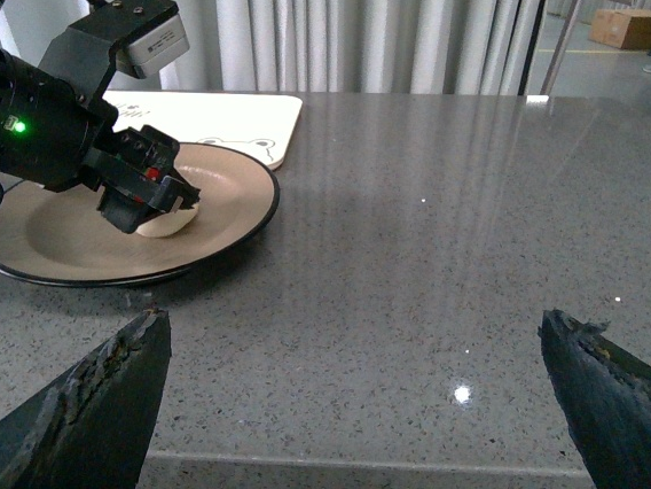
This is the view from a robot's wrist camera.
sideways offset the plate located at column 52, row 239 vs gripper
Left by 20 cm
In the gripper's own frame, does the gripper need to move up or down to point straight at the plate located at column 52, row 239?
Down
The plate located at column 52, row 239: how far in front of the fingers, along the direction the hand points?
21 cm
